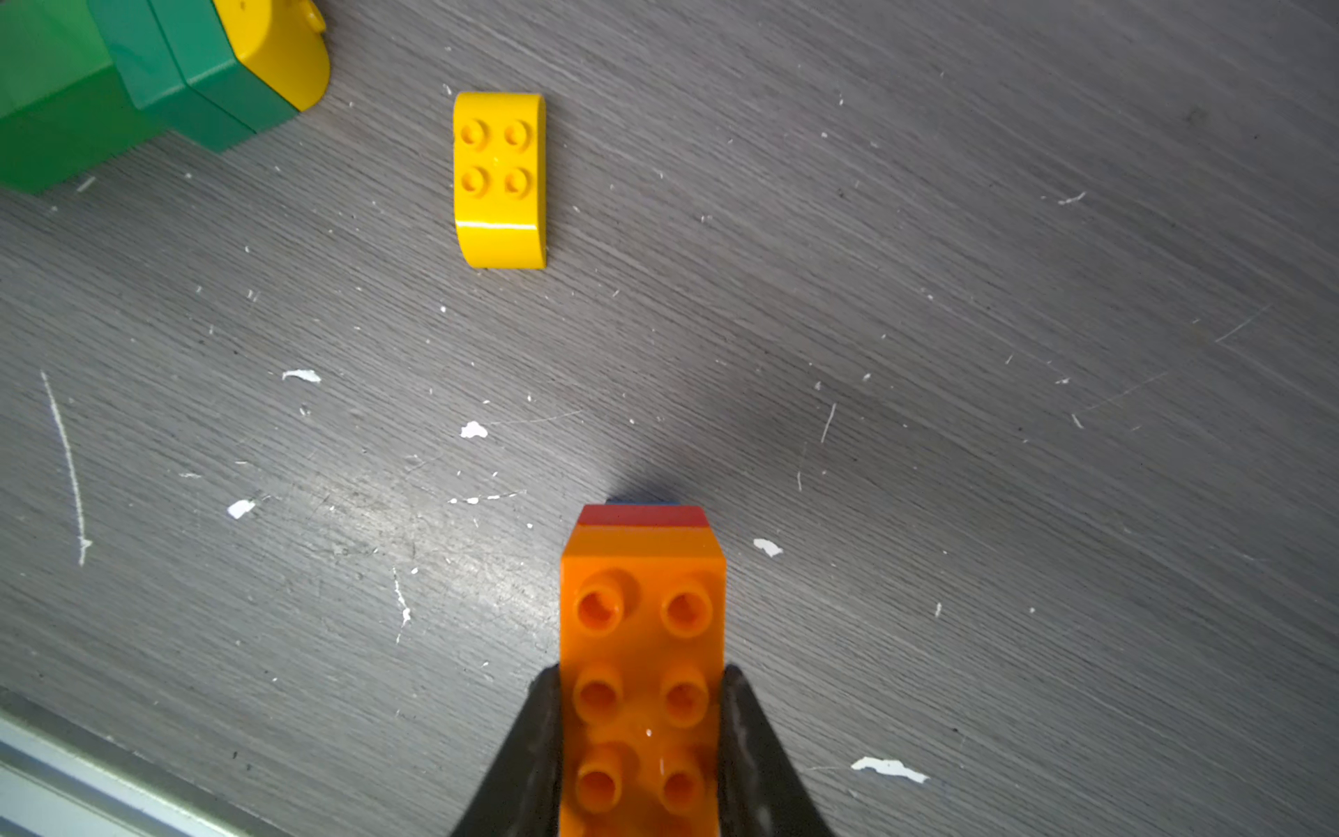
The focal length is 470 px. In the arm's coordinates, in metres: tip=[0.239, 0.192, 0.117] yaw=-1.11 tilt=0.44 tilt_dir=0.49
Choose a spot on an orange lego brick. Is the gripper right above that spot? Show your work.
Orange lego brick: at (644, 562)
Going straight down, the gripper lands at: (649, 689)
Error right in the image ≈ -0.001 m
Error up in the image ≈ 0.027 m
Image right, in the arm's axes = (cos(yaw), sin(yaw)) = (cos(-1.11), sin(-1.11)) = (0.445, -0.896)
Image up, in the arm's axes = (-sin(yaw), cos(yaw)) = (0.896, 0.445)
Move = error right × image right + error up × image up = -0.001 × (0.445, -0.896) + 0.027 × (0.896, 0.445) = (0.024, 0.013) m
Target = tip + move = (0.239, 0.192) + (0.024, 0.013) = (0.263, 0.205) m
Length of the move = √(0.024² + 0.013²) = 0.027 m
Lined up (within 0.02 m)? 0.027 ≥ 0.02, so no
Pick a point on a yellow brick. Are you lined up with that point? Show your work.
Yellow brick: at (499, 120)
Going straight down, the gripper lands at: (649, 689)
Error right in the image ≈ -0.059 m
Error up in the image ≈ 0.152 m
Image right, in the arm's axes = (cos(yaw), sin(yaw)) = (cos(-1.11), sin(-1.11)) = (0.445, -0.896)
Image up, in the arm's axes = (-sin(yaw), cos(yaw)) = (0.896, 0.445)
Move = error right × image right + error up × image up = -0.059 × (0.445, -0.896) + 0.152 × (0.896, 0.445) = (0.110, 0.121) m
Target = tip + move = (0.239, 0.192) + (0.110, 0.121) = (0.349, 0.313) m
Length of the move = √(0.110² + 0.121²) = 0.164 m
Lined up (within 0.02 m)? 0.164 ≥ 0.02, so no
